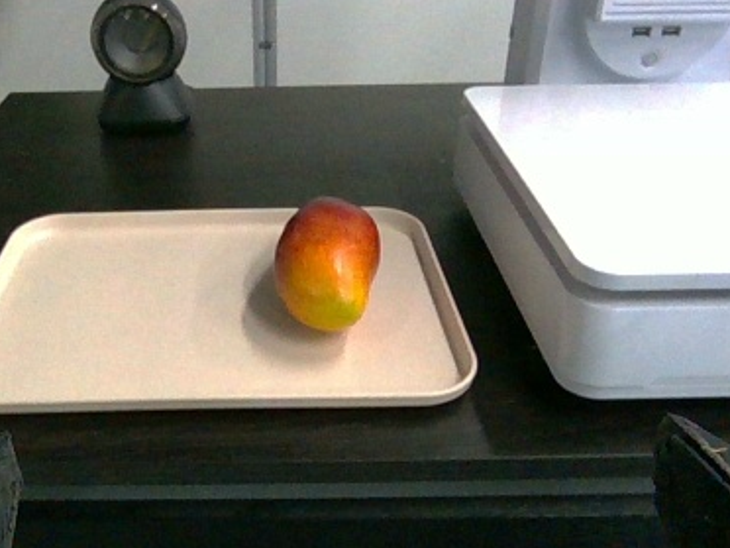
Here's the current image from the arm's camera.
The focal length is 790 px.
In this image, the beige tray at (108, 348) sits on the gripper's left.
The forward distance from the fingertips along the gripper's pointing direction to the beige tray at (108, 348) is 30.8 centimetres.
Right now, the dark red mango at (326, 264) is 35.6 centimetres from the gripper tips.
